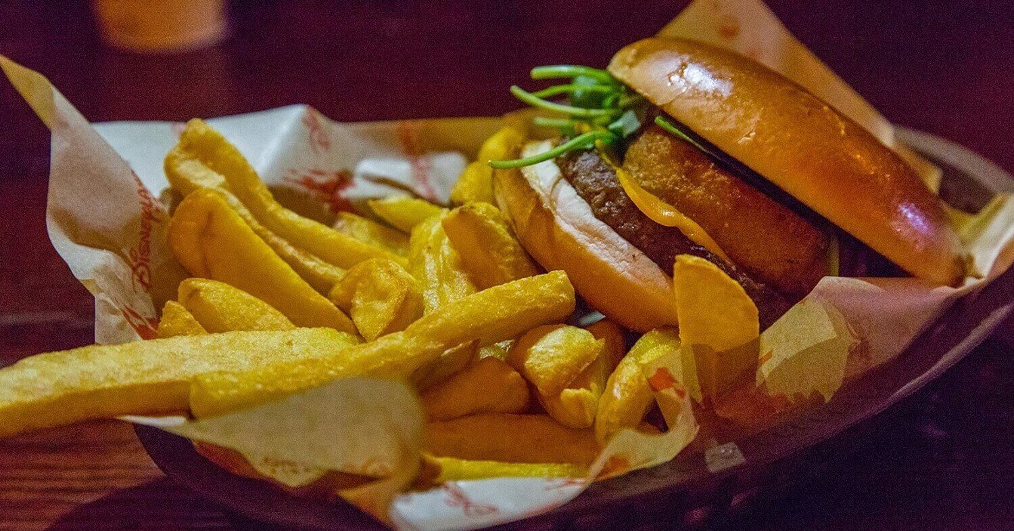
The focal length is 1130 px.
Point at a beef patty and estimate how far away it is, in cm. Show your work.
Pixel: (650, 231)
Edges: (557, 160), (780, 315)
Span in pixels = √((780 − 557)² + (315 − 160)²) = 272 px
Actual span ≈ 7.2 cm
Distance from the camera = focal length × actual span ÷ span in pixels = 1130 × 7.2 ÷ 272 = 29.9 cm
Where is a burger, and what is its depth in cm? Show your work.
Pixel: (713, 184)
Edges: (490, 164), (952, 228)
Span in pixels = √((952 − 490)² + (228 − 164)²) = 466 px
Actual span ≈ 12.5 cm
Distance from the camera = focal length × actual span ÷ span in pixels = 1130 × 12.5 ÷ 466 = 30.3 cm
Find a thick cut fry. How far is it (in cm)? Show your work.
Pixel: (401, 348)
Edges: (190, 408), (571, 293)
Span in pixels = √((571 − 190)² + (408 − 293)²) = 398 px
Actual span ≈ 8.8 cm
Distance from the camera = focal length × actual span ÷ span in pixels = 1130 × 8.8 ÷ 398 = 25.0 cm
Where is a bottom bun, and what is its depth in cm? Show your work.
Pixel: (583, 245)
Edges: (498, 170), (672, 326)
Span in pixels = √((672 − 498)² + (326 − 170)²) = 234 px
Actual span ≈ 6.3 cm
Distance from the camera = focal length × actual span ÷ span in pixels = 1130 × 6.3 ÷ 234 = 30.4 cm
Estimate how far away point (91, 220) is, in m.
0.301
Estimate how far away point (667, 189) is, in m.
0.305
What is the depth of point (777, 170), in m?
0.294
